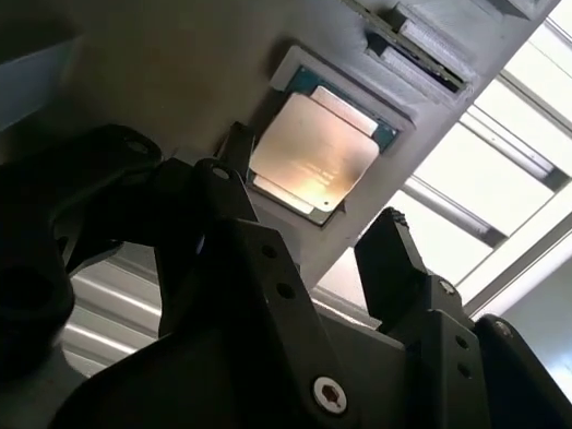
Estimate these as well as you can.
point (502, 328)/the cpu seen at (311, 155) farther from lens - The cpu seen at (311, 155).
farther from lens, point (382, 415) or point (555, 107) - Point (555, 107).
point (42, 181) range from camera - 81 mm.
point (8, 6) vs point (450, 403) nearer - Point (450, 403).
